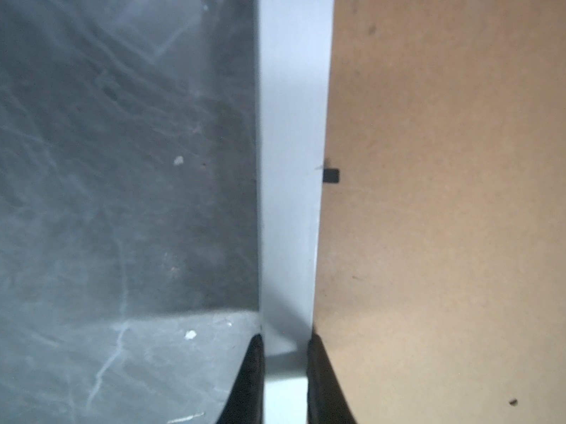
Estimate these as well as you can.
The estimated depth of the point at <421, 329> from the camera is 10.8 cm.
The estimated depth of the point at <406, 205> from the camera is 8.9 cm.
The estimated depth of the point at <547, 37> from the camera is 7.6 cm.
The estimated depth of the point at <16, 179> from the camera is 8.1 cm.
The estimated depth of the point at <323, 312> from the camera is 11.0 cm.
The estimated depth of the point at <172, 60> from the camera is 7.6 cm.
